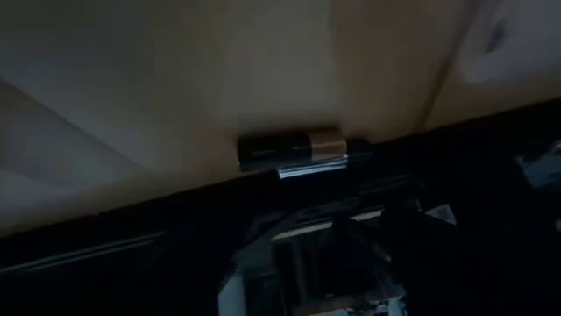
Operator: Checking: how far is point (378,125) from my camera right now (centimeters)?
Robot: 13.1 centimeters
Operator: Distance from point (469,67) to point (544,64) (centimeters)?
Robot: 3.4 centimeters
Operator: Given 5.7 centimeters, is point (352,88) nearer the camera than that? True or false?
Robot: False
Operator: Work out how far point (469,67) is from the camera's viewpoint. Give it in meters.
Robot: 0.104 meters
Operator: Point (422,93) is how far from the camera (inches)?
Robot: 4.5 inches
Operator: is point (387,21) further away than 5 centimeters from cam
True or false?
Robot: True
